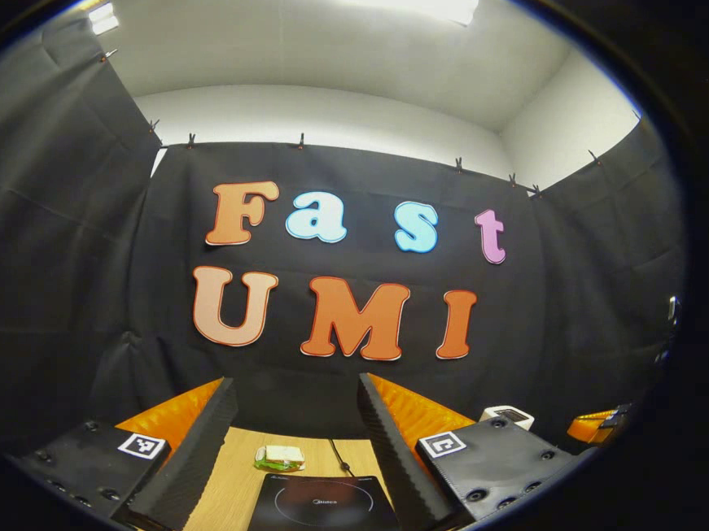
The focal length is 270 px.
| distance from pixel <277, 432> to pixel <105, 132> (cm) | 140.1 |
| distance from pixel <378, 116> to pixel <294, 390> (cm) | 264.7 |
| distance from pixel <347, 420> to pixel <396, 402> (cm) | 87.0 |
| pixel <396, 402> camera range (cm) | 11.4 |
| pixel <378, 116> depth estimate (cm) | 222.3 |
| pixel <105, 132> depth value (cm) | 46.7 |
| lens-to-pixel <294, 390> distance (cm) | 78.9 |
